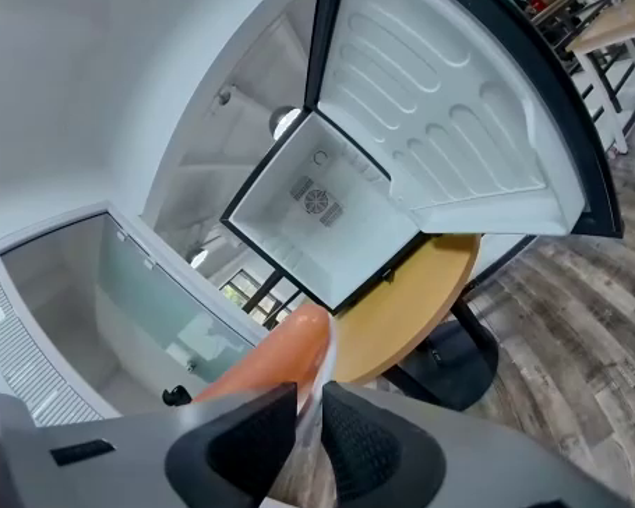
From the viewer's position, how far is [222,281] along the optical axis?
14.740ft

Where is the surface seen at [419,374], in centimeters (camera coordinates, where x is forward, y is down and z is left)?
(102.4, 68.2, -59.4)

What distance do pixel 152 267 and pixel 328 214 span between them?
1477 mm

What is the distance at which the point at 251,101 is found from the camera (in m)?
3.300

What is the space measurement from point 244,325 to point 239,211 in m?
1.154

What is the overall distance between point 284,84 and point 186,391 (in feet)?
15.932

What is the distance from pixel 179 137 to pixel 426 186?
1681mm

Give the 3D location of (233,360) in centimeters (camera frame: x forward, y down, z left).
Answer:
(163.4, 93.1, 74.4)

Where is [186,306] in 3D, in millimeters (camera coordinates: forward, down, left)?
(1495, 402, 1059)

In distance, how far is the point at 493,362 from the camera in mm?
738

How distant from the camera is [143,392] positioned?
2.384m

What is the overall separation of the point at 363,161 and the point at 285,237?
1.308 ft

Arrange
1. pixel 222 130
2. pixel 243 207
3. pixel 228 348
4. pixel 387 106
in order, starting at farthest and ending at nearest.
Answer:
pixel 222 130, pixel 228 348, pixel 243 207, pixel 387 106

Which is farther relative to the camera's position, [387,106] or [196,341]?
[196,341]

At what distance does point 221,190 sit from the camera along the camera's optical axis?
4.100m

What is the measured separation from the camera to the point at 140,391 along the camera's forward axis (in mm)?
2395

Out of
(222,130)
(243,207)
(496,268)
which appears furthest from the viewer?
(222,130)

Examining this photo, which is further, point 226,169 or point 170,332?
point 226,169

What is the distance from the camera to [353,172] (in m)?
0.735

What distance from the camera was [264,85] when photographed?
10.378 ft

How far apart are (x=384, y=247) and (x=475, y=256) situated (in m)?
0.292

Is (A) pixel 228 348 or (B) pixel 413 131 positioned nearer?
(B) pixel 413 131

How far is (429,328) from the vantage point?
370 millimetres
